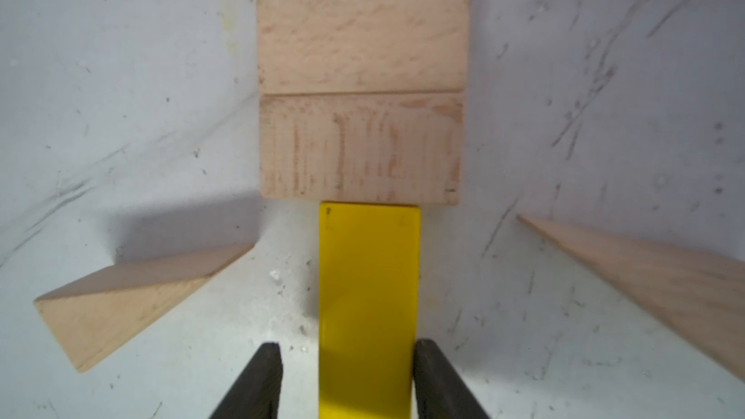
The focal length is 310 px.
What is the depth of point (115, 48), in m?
0.12
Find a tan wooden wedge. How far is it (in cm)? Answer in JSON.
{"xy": [124, 300], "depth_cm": 9.2}
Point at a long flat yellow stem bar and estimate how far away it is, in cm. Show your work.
Location: (368, 295)
Opposite edges: (318, 332), (415, 332)
Apparent size = 415 - 318 = 97 px
Physical size ≈ 2.9 cm
Distance from the camera = focal length * physical size / apparent size = 310 * 2.9 / 97 = 9.3 cm
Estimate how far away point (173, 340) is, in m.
0.12
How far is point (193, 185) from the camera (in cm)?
11.5
